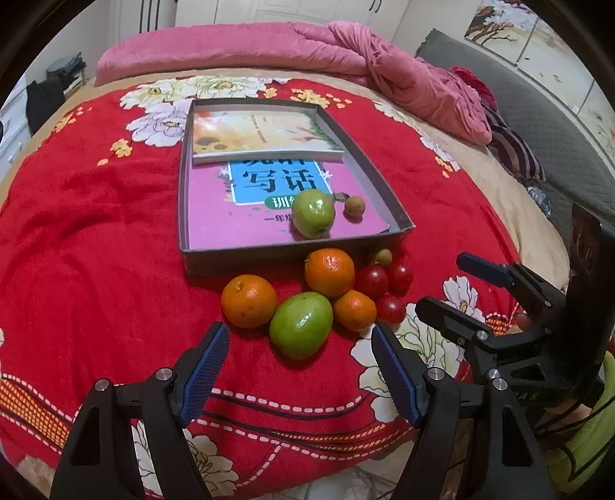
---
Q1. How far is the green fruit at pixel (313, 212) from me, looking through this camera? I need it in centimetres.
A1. 20.1

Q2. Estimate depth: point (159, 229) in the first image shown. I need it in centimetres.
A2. 19.4

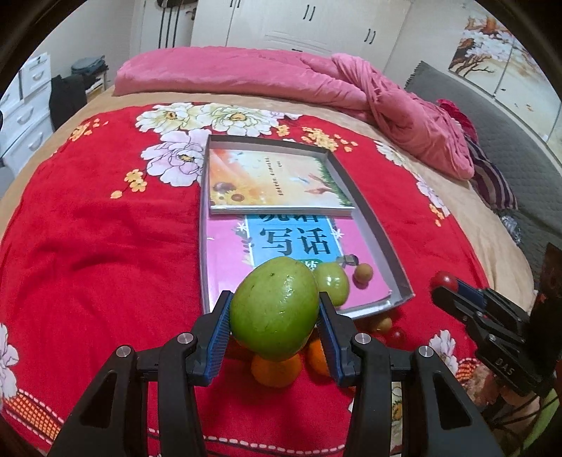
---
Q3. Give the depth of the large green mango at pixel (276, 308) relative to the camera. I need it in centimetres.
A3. 9.0

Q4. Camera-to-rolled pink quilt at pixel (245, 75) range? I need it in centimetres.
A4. 53.1

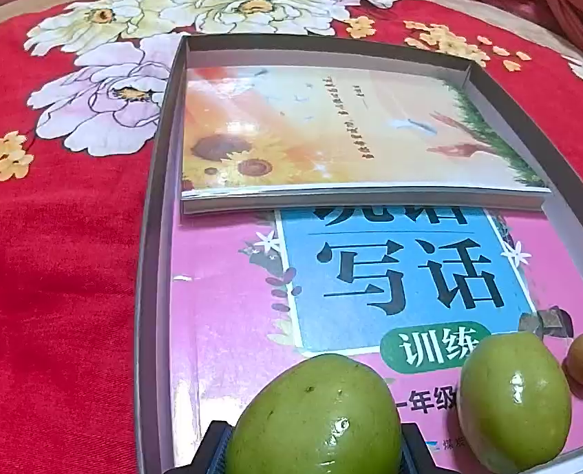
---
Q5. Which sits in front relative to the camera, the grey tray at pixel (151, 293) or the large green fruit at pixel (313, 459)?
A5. large green fruit

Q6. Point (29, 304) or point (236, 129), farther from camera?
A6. point (236, 129)

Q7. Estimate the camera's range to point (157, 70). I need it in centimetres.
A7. 28.5

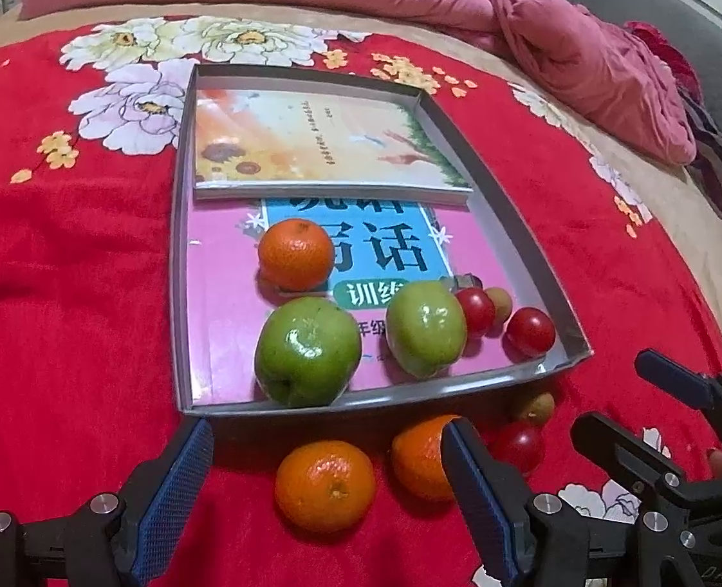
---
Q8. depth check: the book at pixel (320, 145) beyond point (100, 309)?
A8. Yep.

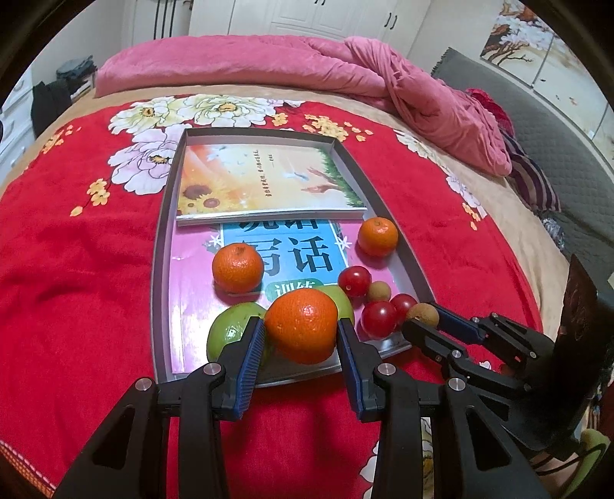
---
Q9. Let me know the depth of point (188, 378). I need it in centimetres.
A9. 7.0

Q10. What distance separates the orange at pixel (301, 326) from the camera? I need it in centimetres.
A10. 10.7

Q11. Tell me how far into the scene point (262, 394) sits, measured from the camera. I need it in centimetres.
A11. 14.7

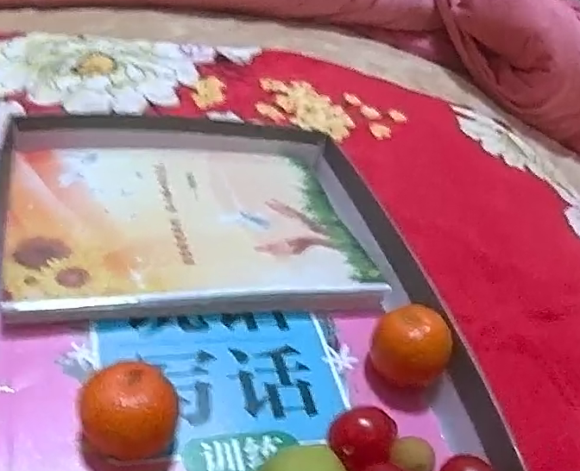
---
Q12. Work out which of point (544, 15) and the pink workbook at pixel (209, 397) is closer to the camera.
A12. pink workbook at pixel (209, 397)

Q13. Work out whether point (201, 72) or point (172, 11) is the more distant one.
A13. point (172, 11)

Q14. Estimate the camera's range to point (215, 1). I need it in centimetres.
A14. 66.3

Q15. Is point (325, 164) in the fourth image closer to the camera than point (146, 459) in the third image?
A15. Nope.

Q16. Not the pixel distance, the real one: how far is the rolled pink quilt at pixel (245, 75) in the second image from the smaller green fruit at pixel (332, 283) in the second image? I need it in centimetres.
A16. 66.7

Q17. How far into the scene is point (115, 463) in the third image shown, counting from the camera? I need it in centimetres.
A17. 11.8

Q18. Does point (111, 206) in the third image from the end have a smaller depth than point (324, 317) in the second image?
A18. Nope.

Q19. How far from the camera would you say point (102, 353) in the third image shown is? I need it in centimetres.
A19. 14.5

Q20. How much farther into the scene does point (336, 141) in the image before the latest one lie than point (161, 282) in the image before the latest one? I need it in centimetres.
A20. 17.2

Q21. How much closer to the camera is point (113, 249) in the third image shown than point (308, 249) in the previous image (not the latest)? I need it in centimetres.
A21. 5.0

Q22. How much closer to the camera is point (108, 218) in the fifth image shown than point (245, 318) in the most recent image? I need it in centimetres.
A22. 9.0

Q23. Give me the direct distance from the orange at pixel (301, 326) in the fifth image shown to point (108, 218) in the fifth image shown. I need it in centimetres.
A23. 21.5

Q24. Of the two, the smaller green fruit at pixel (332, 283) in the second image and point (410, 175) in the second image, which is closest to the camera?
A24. smaller green fruit at pixel (332, 283) in the second image

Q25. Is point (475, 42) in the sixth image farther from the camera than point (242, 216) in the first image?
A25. Yep.

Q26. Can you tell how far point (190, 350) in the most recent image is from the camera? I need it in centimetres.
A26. 23.8

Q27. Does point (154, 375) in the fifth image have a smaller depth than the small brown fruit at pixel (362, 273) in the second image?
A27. Yep.

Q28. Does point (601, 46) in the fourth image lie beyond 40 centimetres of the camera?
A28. Yep.

